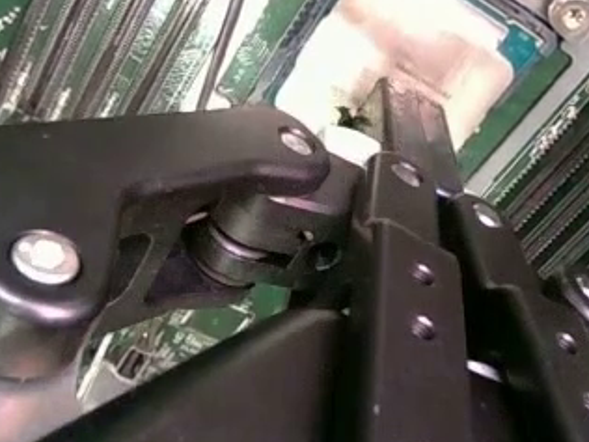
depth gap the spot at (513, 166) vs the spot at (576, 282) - 0.064 metres
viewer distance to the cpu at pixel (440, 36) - 0.156 metres
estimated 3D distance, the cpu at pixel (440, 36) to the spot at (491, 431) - 0.097 metres
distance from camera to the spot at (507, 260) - 0.115 metres
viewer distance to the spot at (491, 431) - 0.083 metres
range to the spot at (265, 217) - 0.108 metres
